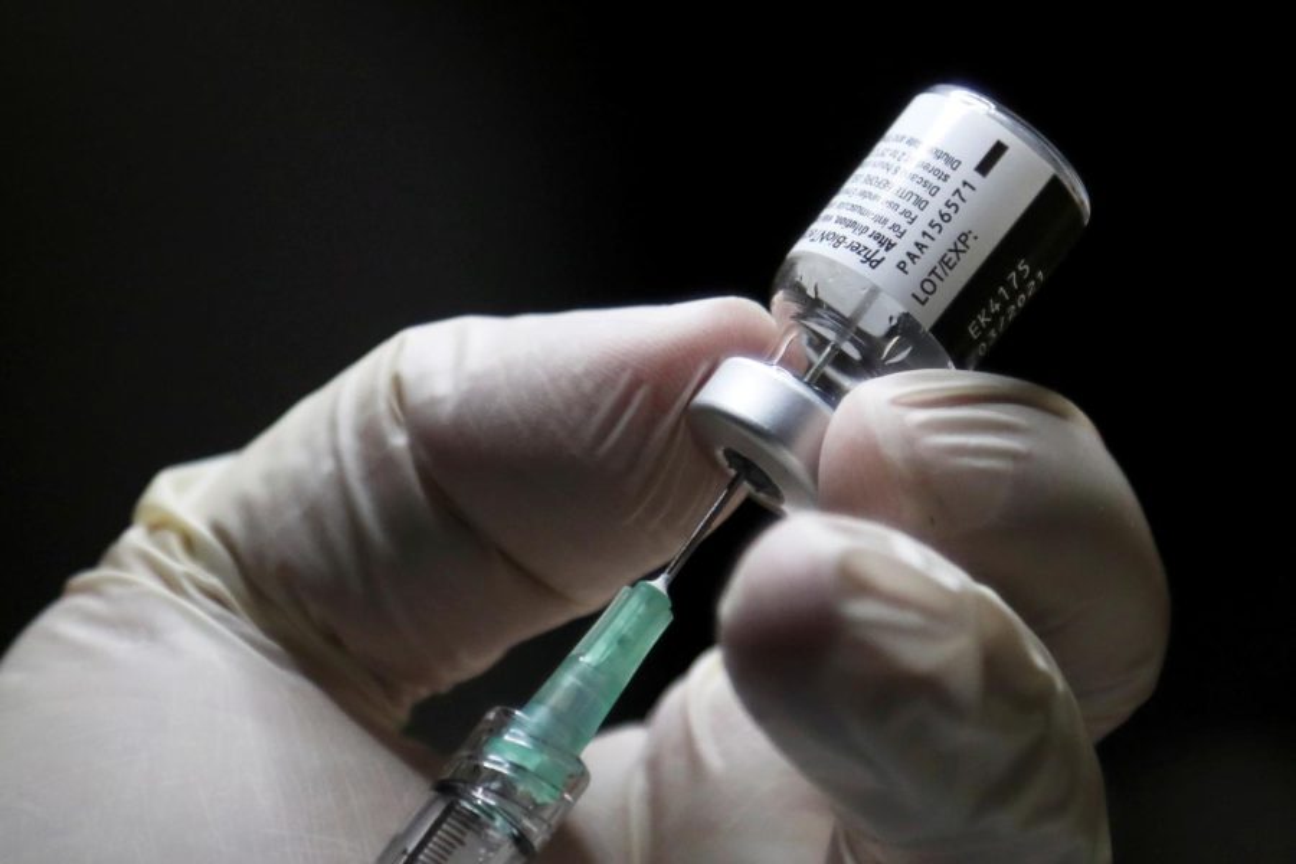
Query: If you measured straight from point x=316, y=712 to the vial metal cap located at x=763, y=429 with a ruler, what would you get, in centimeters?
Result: 5.2
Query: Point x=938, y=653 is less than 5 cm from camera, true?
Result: No.
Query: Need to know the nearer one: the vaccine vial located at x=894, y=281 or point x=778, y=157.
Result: vaccine vial located at x=894, y=281
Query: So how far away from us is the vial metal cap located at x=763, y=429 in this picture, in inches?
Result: 5.5
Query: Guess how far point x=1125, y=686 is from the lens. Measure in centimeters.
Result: 15.1
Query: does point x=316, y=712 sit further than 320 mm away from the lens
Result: No.
